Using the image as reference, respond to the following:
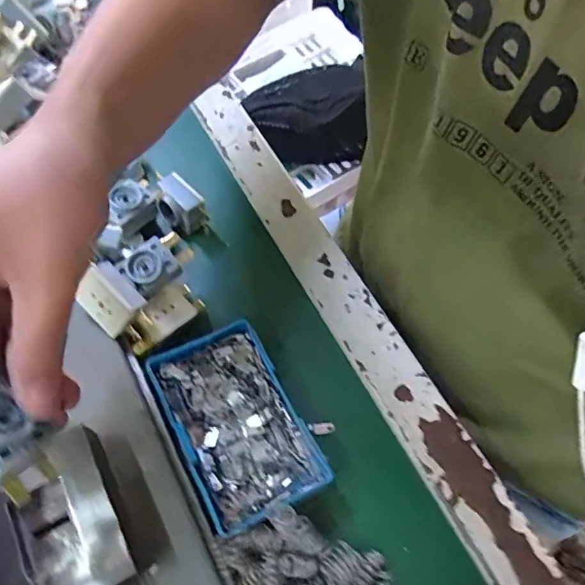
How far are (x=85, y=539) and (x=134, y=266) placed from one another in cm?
16.2

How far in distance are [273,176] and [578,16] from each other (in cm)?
23.9

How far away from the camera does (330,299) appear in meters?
0.36

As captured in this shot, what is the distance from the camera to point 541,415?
30.9 cm

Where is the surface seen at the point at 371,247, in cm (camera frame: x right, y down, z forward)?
(6.3, -3.5, 40.9)

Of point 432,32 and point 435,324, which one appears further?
point 435,324

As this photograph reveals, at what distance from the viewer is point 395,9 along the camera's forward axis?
0.992ft

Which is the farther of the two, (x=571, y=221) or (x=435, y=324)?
(x=435, y=324)

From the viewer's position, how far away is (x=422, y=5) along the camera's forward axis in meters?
0.28

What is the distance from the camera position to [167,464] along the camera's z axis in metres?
0.29

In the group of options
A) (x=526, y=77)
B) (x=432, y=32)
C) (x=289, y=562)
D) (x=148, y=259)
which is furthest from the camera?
(x=148, y=259)

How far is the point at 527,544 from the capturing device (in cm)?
28.3

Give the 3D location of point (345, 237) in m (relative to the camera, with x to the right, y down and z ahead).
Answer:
(0.051, -0.053, 0.499)

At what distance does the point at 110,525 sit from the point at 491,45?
290 mm

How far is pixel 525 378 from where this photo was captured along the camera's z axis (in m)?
0.31

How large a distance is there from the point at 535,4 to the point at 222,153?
257mm

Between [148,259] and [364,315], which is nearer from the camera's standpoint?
[148,259]

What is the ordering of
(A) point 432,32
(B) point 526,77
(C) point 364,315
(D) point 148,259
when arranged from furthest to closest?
1. (C) point 364,315
2. (D) point 148,259
3. (A) point 432,32
4. (B) point 526,77

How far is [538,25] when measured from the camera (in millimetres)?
223

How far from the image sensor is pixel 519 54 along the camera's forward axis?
23.5 centimetres

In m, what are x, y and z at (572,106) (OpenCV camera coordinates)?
(0.119, -0.079, 0.225)

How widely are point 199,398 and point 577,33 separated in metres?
0.26

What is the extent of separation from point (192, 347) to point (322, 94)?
0.47 meters
